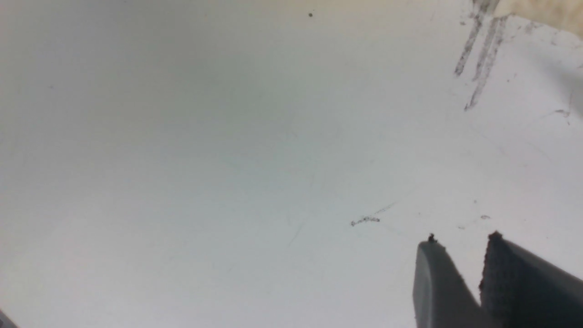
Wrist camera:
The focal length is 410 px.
- Is the point at (291, 262) more distant from the camera than 5 in? (Y/N)
- Y
- Is the point at (35, 229) more distant from the camera than 20 in? (Y/N)
- N
- Is the point at (362, 124) more distant from the camera than 20 in? (Y/N)
- N
